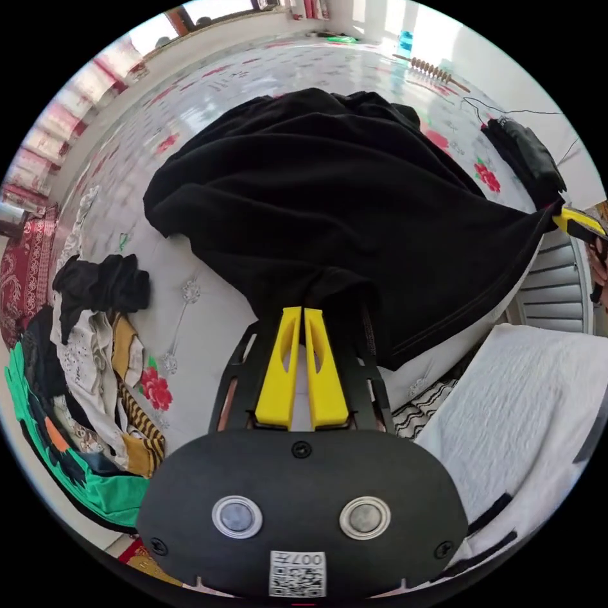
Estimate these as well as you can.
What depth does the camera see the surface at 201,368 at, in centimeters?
21.5 cm

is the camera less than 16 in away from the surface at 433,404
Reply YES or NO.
YES

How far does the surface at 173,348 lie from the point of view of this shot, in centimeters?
22.1 cm

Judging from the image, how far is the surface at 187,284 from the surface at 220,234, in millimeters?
88 mm

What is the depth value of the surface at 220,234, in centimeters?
20.5 cm

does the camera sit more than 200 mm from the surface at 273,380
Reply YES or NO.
NO

